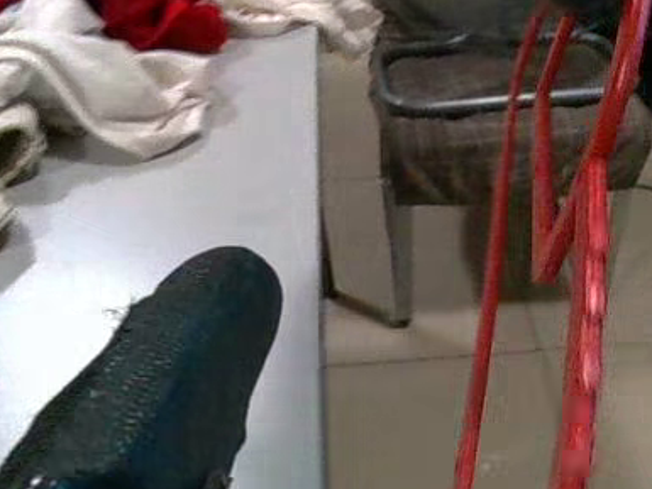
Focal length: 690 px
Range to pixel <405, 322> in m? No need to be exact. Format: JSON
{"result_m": 1.26}

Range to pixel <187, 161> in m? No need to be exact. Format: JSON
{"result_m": 0.45}

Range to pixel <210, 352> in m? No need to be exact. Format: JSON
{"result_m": 0.08}

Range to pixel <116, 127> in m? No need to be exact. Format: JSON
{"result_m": 0.46}

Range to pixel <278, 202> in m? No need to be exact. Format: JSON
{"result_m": 0.41}

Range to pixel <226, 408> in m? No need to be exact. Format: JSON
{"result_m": 0.08}

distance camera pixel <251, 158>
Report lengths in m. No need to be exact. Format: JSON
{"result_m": 0.45}

